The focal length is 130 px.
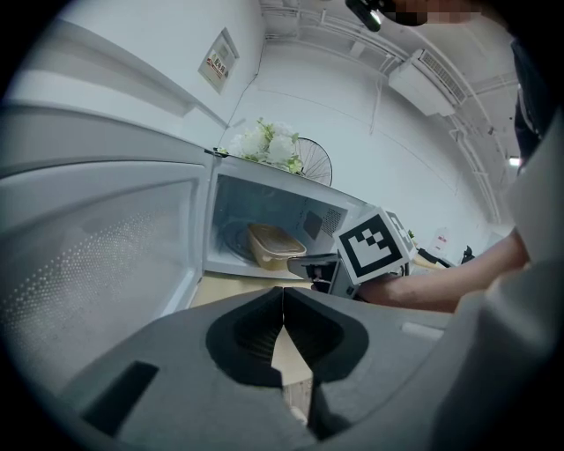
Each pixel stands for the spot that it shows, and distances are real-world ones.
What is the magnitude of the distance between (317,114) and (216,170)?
1.842 metres

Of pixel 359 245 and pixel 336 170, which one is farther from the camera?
pixel 336 170

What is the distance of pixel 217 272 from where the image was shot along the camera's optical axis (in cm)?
29.0

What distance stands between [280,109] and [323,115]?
55.3 cm

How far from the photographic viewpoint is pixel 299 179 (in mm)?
234

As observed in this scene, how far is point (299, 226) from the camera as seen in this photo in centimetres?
51.9

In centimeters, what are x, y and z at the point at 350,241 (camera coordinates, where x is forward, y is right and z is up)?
(13.8, 7.6, -2.1)

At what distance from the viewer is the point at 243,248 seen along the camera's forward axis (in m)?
0.347

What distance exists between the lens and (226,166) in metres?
0.198

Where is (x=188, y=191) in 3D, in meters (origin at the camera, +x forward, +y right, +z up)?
(0.146, -0.119, 0.040)

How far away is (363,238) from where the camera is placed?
0.130 m

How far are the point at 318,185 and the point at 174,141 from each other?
0.754 feet

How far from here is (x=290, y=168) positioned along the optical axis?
0.224 m

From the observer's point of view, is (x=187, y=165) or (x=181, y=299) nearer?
(x=187, y=165)

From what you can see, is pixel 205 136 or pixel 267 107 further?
pixel 267 107

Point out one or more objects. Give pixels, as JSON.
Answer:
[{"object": "container", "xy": [275, 243]}]

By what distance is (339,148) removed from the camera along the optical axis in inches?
59.32

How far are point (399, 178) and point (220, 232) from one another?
243.6 centimetres
